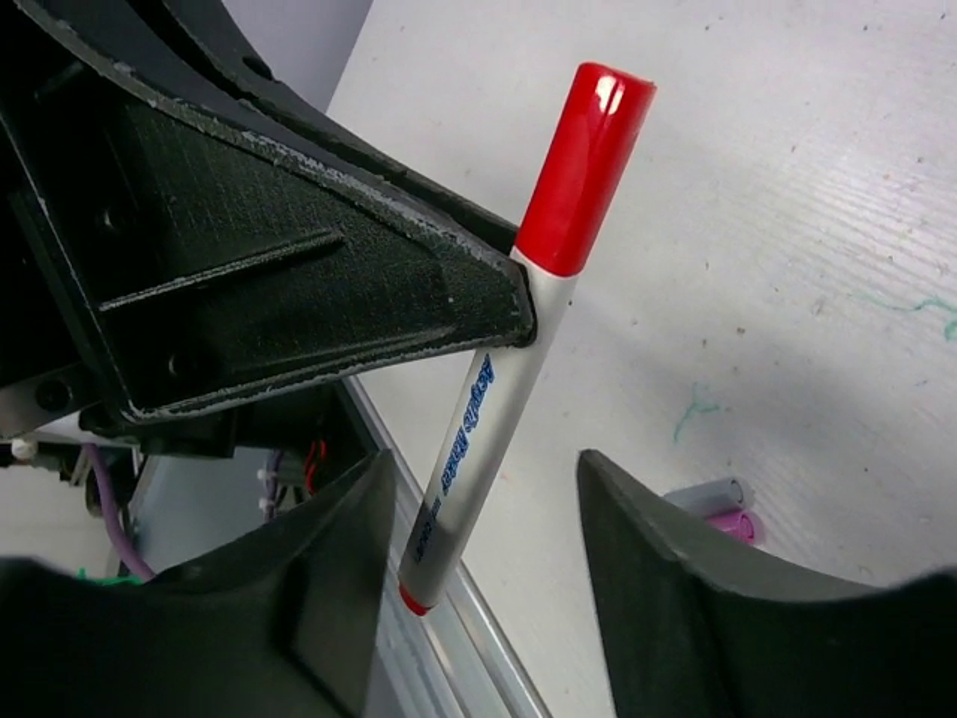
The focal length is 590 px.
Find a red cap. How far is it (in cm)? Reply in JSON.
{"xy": [606, 105], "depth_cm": 8.2}
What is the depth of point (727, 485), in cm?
22.0
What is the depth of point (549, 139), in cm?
33.2
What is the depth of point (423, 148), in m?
0.43
